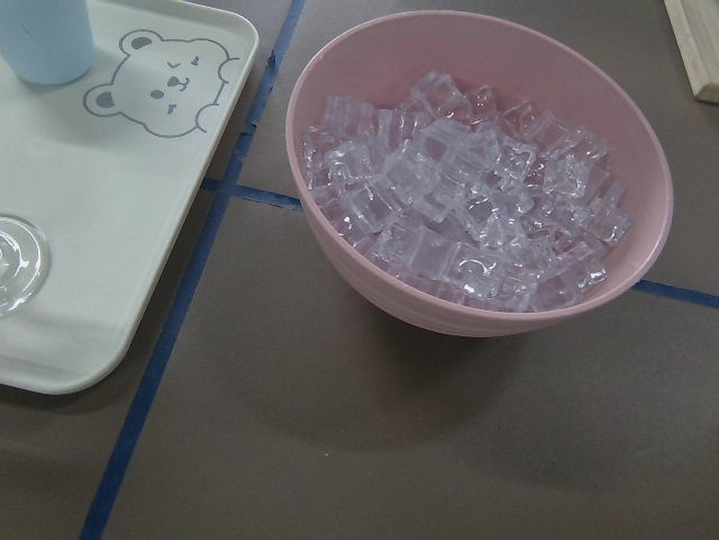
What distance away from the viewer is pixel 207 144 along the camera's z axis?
36.2cm

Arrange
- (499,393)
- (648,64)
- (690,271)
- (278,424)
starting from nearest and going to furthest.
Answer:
(278,424) < (499,393) < (690,271) < (648,64)

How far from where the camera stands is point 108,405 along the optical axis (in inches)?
10.82

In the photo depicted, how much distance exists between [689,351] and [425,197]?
20.4cm

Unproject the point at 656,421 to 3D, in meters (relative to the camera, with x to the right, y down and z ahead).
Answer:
(0.177, 0.088, 0.311)

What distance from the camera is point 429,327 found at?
264 millimetres

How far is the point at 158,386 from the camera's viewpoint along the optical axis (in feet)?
0.93

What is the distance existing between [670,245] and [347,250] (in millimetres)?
271

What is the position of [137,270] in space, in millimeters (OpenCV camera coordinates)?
(-132, -2, 311)

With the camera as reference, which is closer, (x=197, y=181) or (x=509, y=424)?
(x=509, y=424)

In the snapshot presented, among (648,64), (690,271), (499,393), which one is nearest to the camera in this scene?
(499,393)

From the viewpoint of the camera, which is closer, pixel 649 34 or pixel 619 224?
pixel 619 224

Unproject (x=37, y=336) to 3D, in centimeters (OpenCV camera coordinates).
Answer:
(-17.7, 3.5, 28.6)

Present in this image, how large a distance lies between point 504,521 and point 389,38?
0.28m

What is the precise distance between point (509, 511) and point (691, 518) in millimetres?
105

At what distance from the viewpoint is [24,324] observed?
0.29 meters

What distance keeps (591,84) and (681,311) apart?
0.535ft

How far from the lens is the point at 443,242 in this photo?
0.28 meters

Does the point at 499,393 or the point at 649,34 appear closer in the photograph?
the point at 499,393

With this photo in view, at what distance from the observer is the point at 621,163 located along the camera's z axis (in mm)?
305

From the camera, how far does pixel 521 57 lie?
1.067 feet

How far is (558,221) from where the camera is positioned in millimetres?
299

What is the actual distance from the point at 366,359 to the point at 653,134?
0.20 meters
